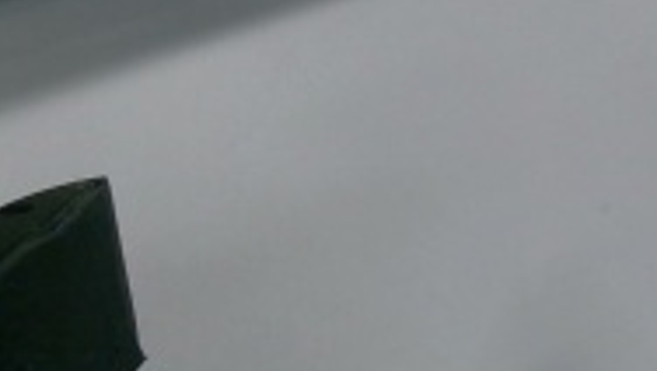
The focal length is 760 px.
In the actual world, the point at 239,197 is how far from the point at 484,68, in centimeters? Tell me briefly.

Taking depth into account, the point at 239,197 and the point at 484,68 are 8.6 centimeters apart.

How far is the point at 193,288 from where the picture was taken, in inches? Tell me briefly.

In camera coordinates, the point at 193,288 has a depth of 6.5 inches.

